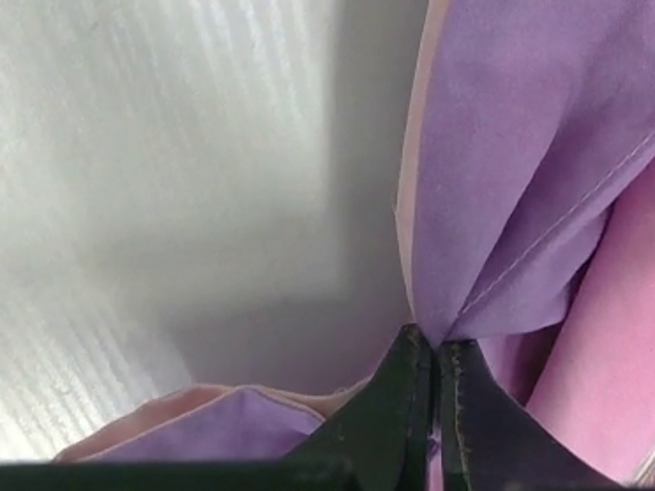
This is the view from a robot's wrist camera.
the placemat seen at [597, 83] camera depth: 12 cm.
depth to the spot at [345, 168]: 14 cm.
d(the placemat seen at [597, 83], the spot at [113, 234]): 9 cm.
the spot at [219, 327] depth value: 16 cm.
